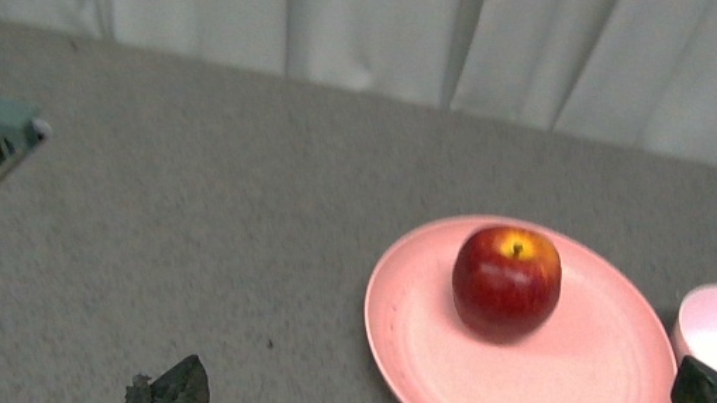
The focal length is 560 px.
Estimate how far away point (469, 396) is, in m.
0.377
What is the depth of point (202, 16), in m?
0.631
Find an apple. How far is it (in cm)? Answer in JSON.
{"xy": [507, 269], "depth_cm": 36.7}
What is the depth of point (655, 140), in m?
0.672
